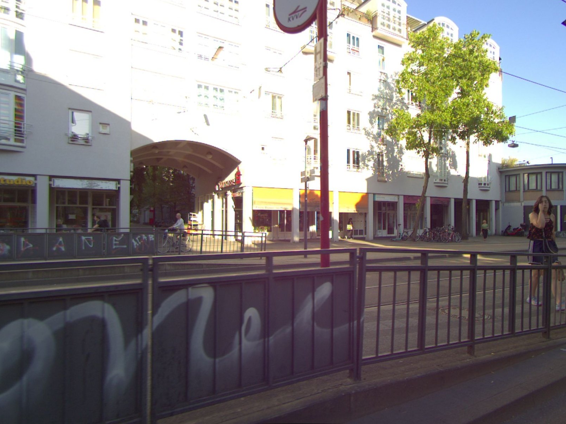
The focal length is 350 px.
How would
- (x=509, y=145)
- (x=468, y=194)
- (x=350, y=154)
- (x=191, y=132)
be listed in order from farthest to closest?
(x=468, y=194) > (x=350, y=154) > (x=191, y=132) > (x=509, y=145)

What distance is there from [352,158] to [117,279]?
20.0 metres

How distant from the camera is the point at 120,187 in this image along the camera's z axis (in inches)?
716

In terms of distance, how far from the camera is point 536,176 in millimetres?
32292

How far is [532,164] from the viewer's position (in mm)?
31754

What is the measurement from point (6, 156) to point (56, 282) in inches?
434

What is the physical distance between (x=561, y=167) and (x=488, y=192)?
6.57m

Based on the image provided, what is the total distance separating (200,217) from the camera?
99.1ft

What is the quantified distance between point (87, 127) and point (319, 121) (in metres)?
18.1

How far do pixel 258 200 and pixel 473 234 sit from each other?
2196cm

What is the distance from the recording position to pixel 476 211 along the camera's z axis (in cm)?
3927

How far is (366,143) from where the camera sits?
85.9 feet

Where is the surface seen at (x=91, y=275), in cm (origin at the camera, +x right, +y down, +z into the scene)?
(-471, 152, 886)

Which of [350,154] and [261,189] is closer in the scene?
[261,189]

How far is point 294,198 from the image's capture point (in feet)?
75.8

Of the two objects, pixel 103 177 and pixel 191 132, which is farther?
pixel 191 132

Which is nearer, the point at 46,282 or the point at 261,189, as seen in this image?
the point at 46,282

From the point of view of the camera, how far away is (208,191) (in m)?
27.8

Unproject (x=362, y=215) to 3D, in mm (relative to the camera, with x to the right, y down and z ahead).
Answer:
(6897, 299, 29862)

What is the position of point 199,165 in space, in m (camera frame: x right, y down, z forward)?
(-6.35, -3.42, 27.07)

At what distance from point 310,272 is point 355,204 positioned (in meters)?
16.5

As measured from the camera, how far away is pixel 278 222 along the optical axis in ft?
89.0

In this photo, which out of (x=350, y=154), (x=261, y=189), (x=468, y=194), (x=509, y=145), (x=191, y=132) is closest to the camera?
(x=509, y=145)
